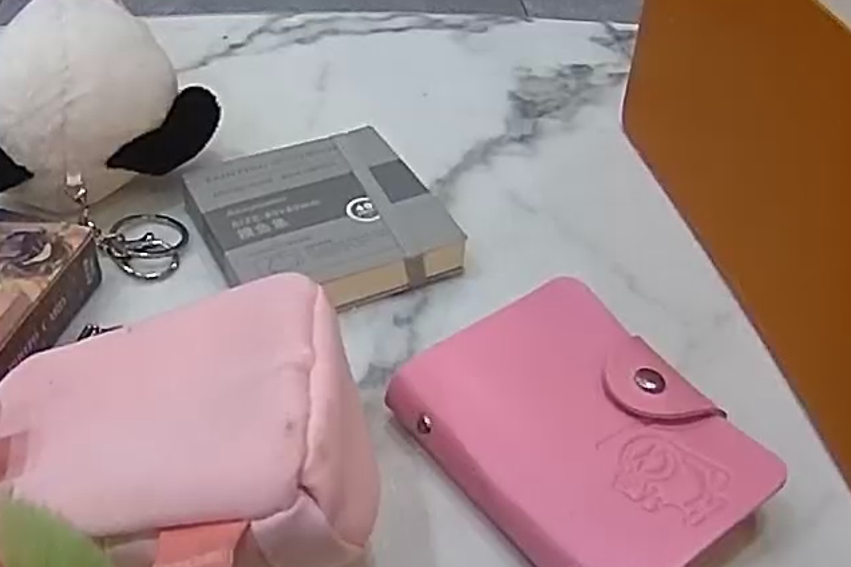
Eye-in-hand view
<question>After flipping this image so left swaps with right, is the panda plush on the right or left?</question>
<answer>Right</answer>
<question>Which side edge of the image is the grey notebook not nearer to than the pink pouch, left or right?</question>
<answer>Left</answer>
<question>Reading the objects left to right like words in a sentence, does the grey notebook come before or after the panda plush?</question>
<answer>After</answer>
<question>Starting above the pink pouch, does the gripper need to move right in the image to reach the pink card wallet?</question>
<answer>Yes</answer>
<question>Moving the pink card wallet away from the photo's centre by pushing: which side is the pusher on, right or left?</question>
<answer>Left</answer>
<question>Suppose the image is a map with north at the bottom. Is the panda plush north of the pink pouch?</question>
<answer>No</answer>
